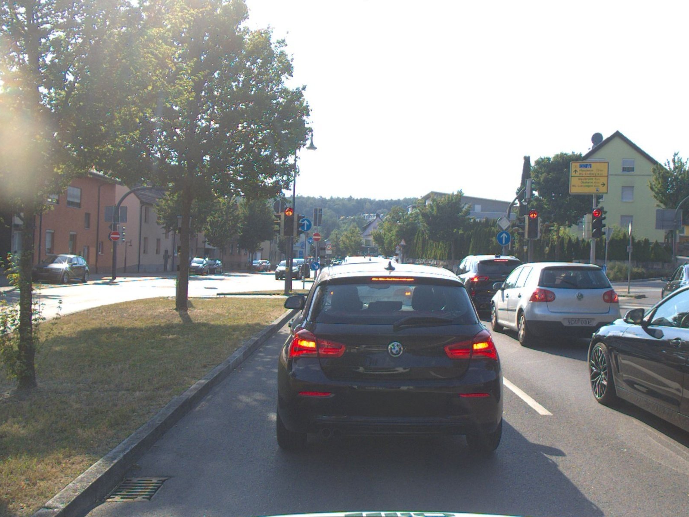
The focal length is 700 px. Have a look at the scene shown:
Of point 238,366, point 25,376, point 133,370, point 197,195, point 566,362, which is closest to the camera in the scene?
point 25,376

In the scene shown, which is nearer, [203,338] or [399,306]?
[399,306]

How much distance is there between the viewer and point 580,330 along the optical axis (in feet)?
39.0

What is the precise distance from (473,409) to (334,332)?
3.65ft

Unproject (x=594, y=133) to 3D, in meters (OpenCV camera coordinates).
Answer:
(27.15, -12.95, 74.70)

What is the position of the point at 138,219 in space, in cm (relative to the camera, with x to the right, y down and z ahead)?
(-1796, -330, 6129)

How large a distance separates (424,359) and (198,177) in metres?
11.4

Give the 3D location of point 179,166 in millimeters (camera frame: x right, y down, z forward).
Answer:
(-3820, -2038, 16195)

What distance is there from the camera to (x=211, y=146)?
14.8 metres

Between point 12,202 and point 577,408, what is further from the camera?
point 12,202

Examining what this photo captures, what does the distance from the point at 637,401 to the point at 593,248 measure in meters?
51.0

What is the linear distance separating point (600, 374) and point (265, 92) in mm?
10114

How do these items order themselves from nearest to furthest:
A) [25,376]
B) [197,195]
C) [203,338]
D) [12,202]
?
[25,376], [203,338], [197,195], [12,202]

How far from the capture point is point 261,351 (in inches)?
449

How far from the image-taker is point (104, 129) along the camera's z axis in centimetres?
727

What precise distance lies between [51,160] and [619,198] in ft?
223

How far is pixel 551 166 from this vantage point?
54199 millimetres

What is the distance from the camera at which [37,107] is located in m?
6.95

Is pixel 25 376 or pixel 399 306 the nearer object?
pixel 399 306

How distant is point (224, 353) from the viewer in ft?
33.3

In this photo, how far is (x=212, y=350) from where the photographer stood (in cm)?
1026

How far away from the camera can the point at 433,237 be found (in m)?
62.0

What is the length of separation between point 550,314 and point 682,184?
168 feet
